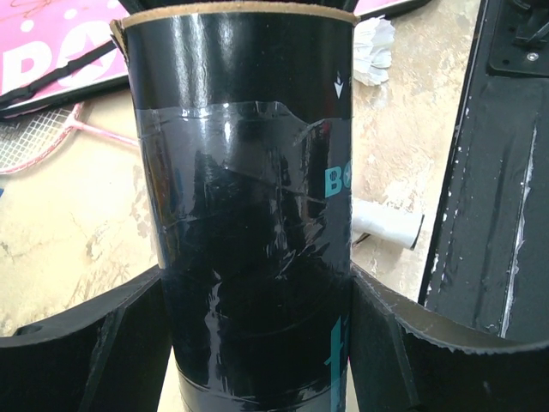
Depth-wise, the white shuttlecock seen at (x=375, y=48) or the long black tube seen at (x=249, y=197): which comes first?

the long black tube

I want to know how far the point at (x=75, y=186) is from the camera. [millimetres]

408 mm

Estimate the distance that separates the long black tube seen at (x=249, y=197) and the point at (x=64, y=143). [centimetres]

45.0 cm

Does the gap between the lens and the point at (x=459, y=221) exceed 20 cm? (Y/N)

Y

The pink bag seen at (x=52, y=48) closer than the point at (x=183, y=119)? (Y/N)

N

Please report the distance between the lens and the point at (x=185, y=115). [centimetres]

7.8 cm

